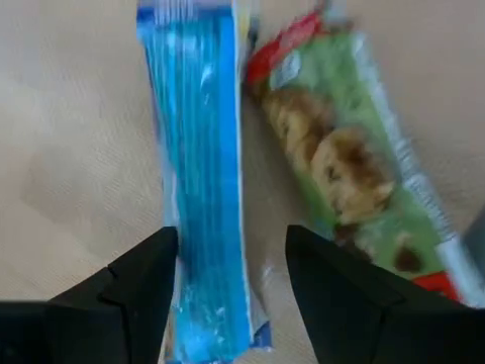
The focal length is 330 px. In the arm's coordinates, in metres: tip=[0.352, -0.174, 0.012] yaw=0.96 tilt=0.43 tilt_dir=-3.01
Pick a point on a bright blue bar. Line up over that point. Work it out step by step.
Bright blue bar: at (199, 172)
Spot straight below the gripper: (233, 242)
Error right in the image ≈ -0.007 m
Error up in the image ≈ 0.023 m
Image right, in the arm's axes = (cos(yaw), sin(yaw)) = (cos(0.96), sin(0.96)) = (0.574, 0.819)
Image up, in the arm's axes = (-sin(yaw), cos(yaw)) = (-0.819, 0.574)
Move = error right × image right + error up × image up = -0.007 × (0.574, 0.819) + 0.023 × (-0.819, 0.574) = (-0.023, 0.007) m
New position = tip + move = (0.352, -0.174) + (-0.023, 0.007) = (0.329, -0.167) m
Distance to move = √((-0.023)² + 0.007²) = 0.024 m
Already lined up (within 0.02 m)? 0.024 ≥ 0.02, so no
